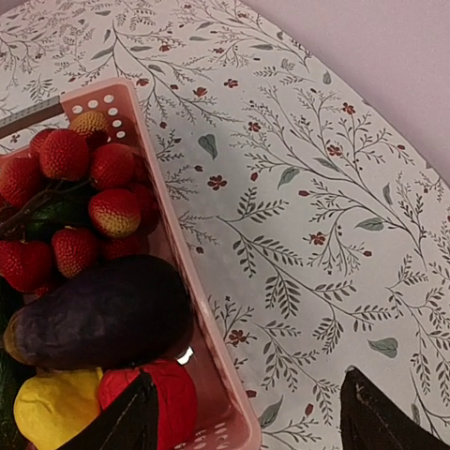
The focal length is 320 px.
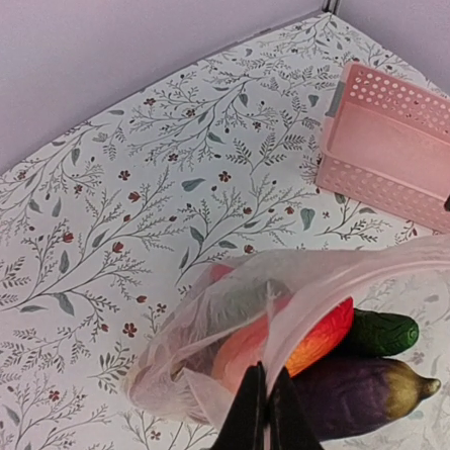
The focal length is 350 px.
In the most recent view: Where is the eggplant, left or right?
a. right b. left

a

